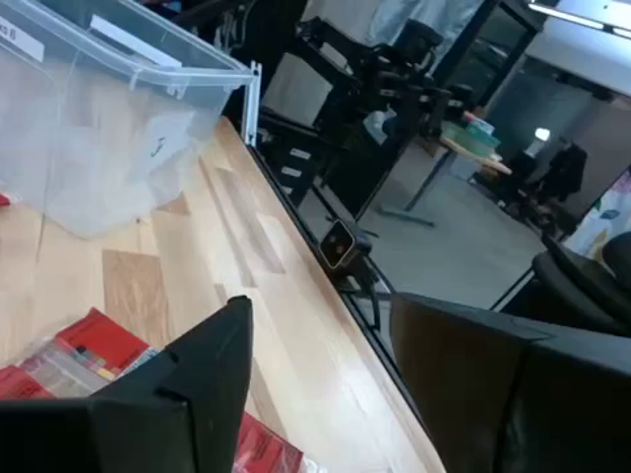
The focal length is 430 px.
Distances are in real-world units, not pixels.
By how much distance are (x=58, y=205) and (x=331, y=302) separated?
273 millimetres

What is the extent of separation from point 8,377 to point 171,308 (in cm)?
12.5

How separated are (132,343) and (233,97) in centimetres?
64.9

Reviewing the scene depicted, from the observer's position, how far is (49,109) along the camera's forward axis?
28.4 cm

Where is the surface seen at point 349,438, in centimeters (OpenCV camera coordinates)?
(2.3, 14.6, 30.7)

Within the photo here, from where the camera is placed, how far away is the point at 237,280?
39.5 cm

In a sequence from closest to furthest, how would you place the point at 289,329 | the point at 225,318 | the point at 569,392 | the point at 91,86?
the point at 569,392 < the point at 225,318 < the point at 91,86 < the point at 289,329

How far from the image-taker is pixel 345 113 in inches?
38.23

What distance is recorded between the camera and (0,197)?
30.7 centimetres

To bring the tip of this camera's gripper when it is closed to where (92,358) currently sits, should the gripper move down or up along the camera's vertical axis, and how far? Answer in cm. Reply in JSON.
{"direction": "down", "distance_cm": 5.3}

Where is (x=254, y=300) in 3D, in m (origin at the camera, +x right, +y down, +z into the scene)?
(-0.056, 0.058, 0.381)

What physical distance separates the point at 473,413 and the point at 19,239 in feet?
1.11

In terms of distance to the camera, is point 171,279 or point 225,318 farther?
point 171,279

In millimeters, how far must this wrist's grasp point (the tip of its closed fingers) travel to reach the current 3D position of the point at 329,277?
382

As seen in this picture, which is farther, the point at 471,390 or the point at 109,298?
the point at 109,298

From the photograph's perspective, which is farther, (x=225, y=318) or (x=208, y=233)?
(x=208, y=233)

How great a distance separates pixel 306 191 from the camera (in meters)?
0.99

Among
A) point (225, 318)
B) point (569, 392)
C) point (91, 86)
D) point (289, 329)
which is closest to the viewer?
point (569, 392)

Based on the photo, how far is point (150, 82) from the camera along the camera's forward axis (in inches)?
10.70

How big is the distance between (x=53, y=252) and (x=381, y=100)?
0.76 meters

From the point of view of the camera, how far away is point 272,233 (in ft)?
1.69

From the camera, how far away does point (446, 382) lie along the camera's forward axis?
0.08 metres

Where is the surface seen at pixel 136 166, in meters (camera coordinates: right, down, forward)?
(-0.142, -0.056, 0.326)

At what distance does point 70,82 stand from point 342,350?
304mm

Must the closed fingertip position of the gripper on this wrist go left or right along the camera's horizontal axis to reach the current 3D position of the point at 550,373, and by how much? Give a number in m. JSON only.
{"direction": "right", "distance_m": 0.027}

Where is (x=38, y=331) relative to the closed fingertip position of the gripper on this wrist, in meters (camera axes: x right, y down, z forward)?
(-0.171, 0.039, 0.136)

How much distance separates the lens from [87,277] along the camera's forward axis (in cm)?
30.2
